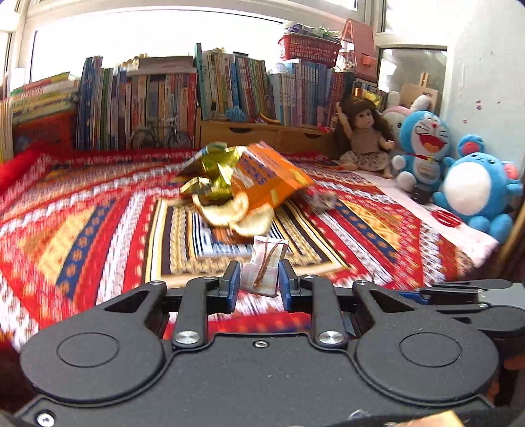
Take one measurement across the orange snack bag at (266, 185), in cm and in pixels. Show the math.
Real size: about 9.6 cm
Opposite edges: (237, 163), (286, 199)
Size in pixels = sqrt((286 - 237)^2 + (199 - 163)^2) = 61 px
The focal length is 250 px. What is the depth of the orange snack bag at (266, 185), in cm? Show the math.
Distance from the camera = focal length * real size / size in pixels = 250 * 9.6 / 61 = 39.3 cm
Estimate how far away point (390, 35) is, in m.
0.72
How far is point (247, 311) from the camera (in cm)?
20.3
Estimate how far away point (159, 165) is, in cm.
52.4
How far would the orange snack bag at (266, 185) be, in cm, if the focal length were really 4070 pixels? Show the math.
Distance from the camera = focal length * real size / size in pixels = 4070 * 9.6 / 61 = 640.5 cm
